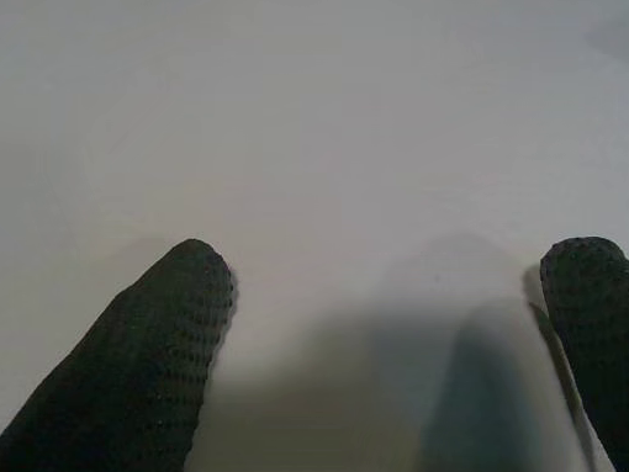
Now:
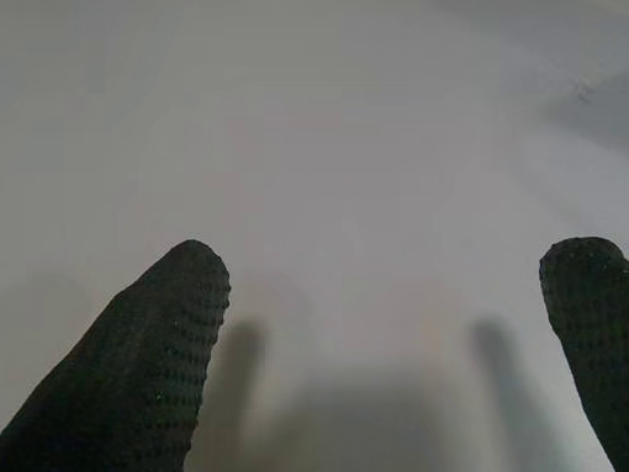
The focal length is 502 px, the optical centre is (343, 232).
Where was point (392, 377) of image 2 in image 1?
[487, 290]
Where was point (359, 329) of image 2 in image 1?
[448, 228]
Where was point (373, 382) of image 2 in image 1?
[461, 292]
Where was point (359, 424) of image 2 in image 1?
[439, 339]
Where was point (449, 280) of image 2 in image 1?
[568, 189]
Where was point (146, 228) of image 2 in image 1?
[200, 85]
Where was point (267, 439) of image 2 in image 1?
[318, 337]
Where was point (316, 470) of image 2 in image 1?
[378, 385]
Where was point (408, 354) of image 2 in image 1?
[510, 266]
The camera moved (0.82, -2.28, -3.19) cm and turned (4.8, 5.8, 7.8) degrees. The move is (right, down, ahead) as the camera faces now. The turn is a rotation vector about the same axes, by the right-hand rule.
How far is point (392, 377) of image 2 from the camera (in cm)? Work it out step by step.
In image 1: (487, 290)
Lens distortion: small
Corrected for the turn = (487, 290) rotated by (-4.8, -5.8, -7.8) degrees = (444, 315)
Parallax in y = 315 - 377 = -62 px
Pixels from centre = 315 - 232 = 83 px
Depth = (focal length * move down - pixels from centre * move ahead) / parallax = (502 * (-2.28) - 83 * (-3.19)) / (-62) = (-1144.56 - (-264.77)) / (-62) = -879.79 / (-62) = 14.2 cm
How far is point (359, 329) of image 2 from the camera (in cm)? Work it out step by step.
In image 1: (448, 228)
Lens distortion: small
Corrected for the turn = (448, 228) rotated by (-4.8, -5.8, -7.8) degrees = (397, 259)
Parallax in y = 259 - 329 = -70 px
Pixels from centre = 259 - 232 = 27 px
Depth = (focal length * move down - pixels from centre * move ahead) / parallax = (502 * (-2.28) - 27 * (-3.19)) / (-70) = (-1144.56 - (-86.13)) / (-70) = -1058.43 / (-70) = 15.1 cm
